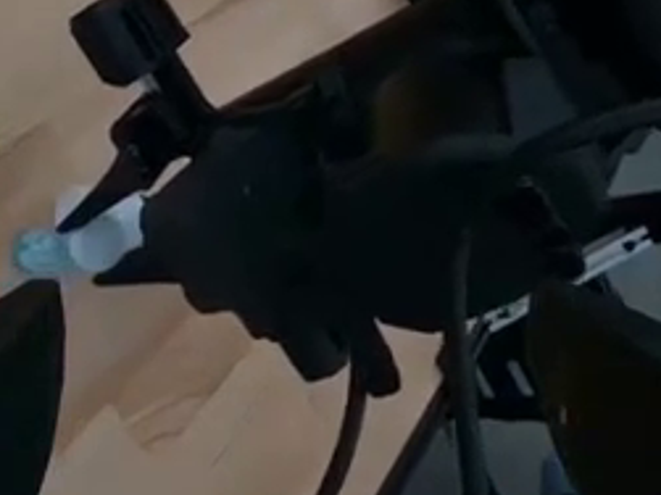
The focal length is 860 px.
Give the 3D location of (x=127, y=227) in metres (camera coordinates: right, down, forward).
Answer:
(-0.093, -0.009, 0.383)

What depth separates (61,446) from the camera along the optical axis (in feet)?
1.396

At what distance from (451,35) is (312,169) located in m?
0.066

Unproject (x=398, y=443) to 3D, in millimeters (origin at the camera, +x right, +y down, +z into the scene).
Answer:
(47, 140, 637)

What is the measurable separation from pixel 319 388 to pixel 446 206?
350 mm

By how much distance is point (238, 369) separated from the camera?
52.3cm

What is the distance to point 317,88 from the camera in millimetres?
312

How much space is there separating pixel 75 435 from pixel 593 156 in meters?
0.301

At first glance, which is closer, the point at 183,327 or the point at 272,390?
the point at 183,327

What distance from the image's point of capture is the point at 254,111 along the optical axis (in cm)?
32.1

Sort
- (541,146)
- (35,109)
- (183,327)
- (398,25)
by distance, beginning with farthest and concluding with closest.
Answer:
(183,327) → (35,109) → (398,25) → (541,146)

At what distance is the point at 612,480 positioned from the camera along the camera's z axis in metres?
0.094

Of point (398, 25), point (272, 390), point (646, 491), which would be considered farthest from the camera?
point (272, 390)

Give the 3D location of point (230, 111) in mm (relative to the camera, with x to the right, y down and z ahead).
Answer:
(-40, -54, 332)

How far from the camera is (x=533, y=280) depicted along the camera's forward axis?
258 millimetres

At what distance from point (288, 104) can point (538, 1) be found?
0.093m

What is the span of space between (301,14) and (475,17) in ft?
1.130

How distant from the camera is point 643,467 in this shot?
0.088 metres

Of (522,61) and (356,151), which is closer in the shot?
(522,61)

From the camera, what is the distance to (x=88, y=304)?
1.460 ft

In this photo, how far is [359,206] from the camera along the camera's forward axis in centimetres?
25.4

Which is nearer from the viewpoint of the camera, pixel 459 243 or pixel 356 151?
pixel 459 243

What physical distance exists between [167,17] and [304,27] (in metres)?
0.296
